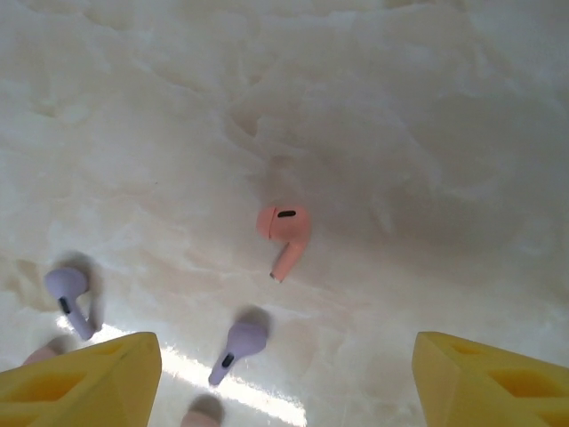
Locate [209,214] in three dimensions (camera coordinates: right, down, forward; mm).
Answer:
(-32, -1, 149)

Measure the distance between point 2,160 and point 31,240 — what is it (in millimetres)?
37

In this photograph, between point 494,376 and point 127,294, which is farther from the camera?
point 127,294

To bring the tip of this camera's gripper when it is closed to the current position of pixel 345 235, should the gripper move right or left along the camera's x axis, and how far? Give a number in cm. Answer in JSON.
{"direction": "right", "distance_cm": 2.5}

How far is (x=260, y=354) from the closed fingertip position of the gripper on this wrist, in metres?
0.065

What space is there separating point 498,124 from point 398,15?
6.0cm

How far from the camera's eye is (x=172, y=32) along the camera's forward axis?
14.4cm

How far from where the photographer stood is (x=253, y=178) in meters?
0.147

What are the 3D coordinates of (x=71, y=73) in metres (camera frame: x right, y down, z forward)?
(-0.091, -0.061, 0.147)

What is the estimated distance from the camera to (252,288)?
0.151 meters

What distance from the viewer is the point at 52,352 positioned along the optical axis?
0.502 feet

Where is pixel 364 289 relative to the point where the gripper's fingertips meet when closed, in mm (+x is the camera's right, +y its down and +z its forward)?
(34, -5, 55)

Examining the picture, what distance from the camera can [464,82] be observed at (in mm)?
141

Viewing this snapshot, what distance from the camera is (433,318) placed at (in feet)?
0.487

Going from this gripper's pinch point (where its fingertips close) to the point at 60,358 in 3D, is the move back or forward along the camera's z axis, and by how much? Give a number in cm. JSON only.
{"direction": "back", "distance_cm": 1.8}

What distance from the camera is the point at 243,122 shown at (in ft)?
0.478

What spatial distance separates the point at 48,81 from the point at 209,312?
121mm

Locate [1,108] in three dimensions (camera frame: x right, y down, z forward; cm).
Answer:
(-12.2, -4.7, 14.9)

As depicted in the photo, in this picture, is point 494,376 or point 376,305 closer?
point 494,376

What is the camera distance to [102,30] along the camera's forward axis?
0.145 metres

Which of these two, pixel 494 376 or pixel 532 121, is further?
pixel 532 121

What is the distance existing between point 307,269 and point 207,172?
0.059 meters

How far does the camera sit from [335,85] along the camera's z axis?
0.470 ft

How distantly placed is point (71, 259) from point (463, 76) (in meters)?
0.183
